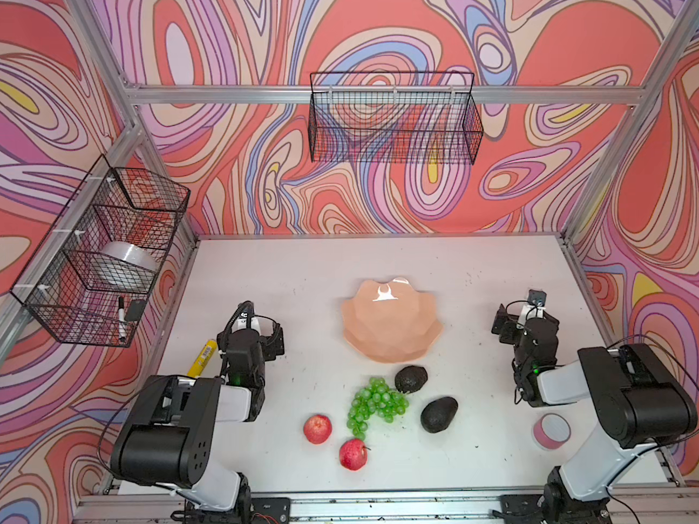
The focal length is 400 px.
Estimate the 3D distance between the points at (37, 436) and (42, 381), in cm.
9.1
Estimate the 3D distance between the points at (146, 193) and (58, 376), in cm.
47.3
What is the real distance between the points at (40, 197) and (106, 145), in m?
0.24
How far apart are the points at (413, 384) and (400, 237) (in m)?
0.53
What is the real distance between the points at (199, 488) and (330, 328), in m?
0.54
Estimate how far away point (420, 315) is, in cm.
102.4
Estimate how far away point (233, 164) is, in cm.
108.0
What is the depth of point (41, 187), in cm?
69.2
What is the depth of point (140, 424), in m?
0.48
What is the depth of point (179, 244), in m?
1.22
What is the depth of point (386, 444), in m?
0.85
